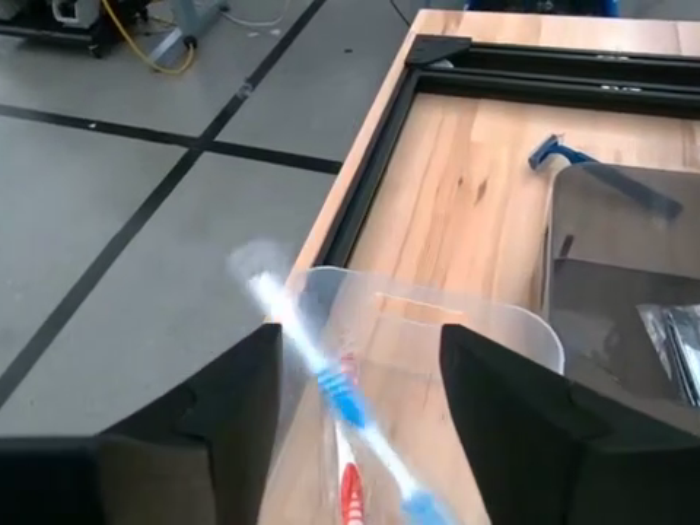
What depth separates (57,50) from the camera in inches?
94.80

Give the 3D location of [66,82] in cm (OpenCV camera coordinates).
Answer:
(-137.6, -87.4, 220.2)

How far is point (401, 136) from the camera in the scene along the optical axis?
44.6cm

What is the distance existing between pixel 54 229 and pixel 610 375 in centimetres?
176.7

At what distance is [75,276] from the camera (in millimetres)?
1448

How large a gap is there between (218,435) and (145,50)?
8.789ft

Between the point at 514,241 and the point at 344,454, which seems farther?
the point at 514,241

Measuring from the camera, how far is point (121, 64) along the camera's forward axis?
226.3 centimetres

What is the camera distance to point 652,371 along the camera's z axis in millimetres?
289

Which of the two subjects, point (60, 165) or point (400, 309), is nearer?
point (400, 309)

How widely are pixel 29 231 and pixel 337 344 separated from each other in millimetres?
1732

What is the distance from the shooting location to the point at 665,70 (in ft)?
1.493

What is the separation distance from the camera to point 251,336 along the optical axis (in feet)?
0.323

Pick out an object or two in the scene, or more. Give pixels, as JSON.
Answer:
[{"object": "blue toothbrush", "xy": [321, 371]}]

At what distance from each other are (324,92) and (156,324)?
1.203 m

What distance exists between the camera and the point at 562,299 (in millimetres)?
324

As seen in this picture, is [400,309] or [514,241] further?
[514,241]

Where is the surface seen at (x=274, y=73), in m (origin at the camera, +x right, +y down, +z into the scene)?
(-0.340, -0.848, 2.109)
